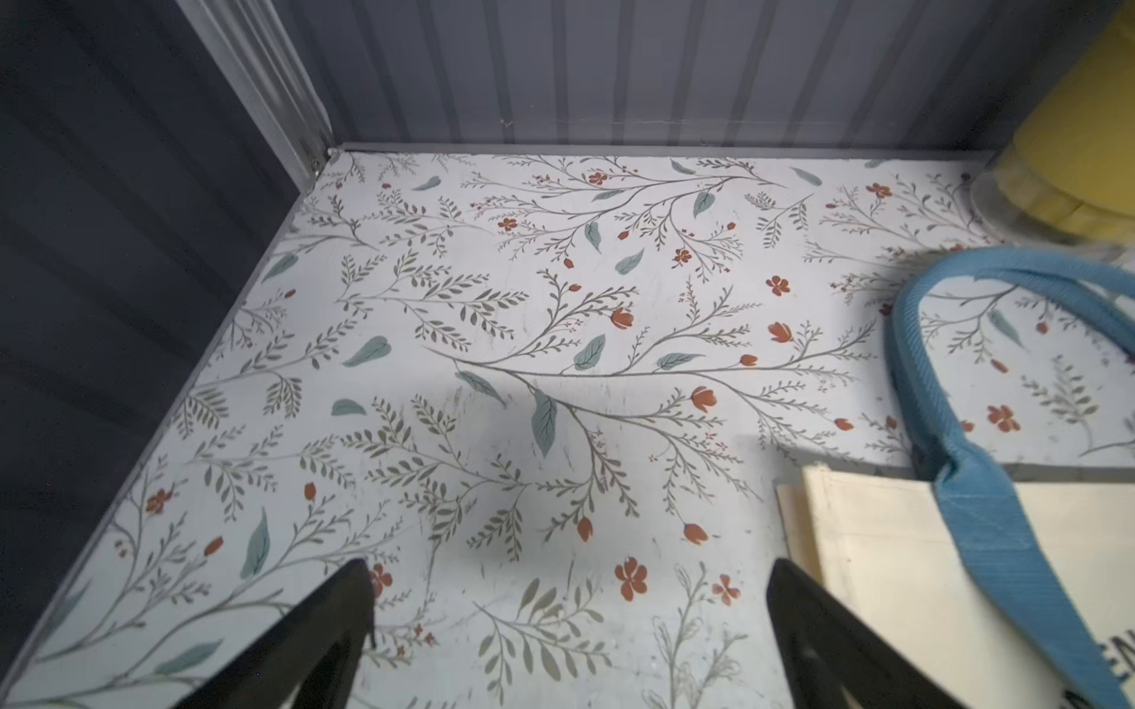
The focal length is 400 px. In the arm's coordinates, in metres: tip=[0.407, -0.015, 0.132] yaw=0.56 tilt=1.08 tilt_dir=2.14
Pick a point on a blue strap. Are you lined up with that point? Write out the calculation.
Blue strap: at (1007, 565)
Going straight down, the gripper lands at: (570, 613)
Gap right in the image ≈ 0.205 m
Gap up in the image ≈ 0.017 m
Image right, in the arm's axes = (cos(yaw), sin(yaw)) = (cos(0.56), sin(0.56)) = (0.847, 0.531)
Image up, in the arm's axes = (-sin(yaw), cos(yaw)) = (-0.531, 0.847)
Move = gap right × image right + gap up × image up = 0.205 × (0.847, 0.531) + 0.017 × (-0.531, 0.847) = (0.165, 0.123) m
Goal = tip + move = (0.407, -0.015) + (0.165, 0.123) = (0.572, 0.108) m
Length of the move = √(0.165² + 0.123²) = 0.206 m
Lined up (within 0.02 m)? 0.206 ≥ 0.02, so no
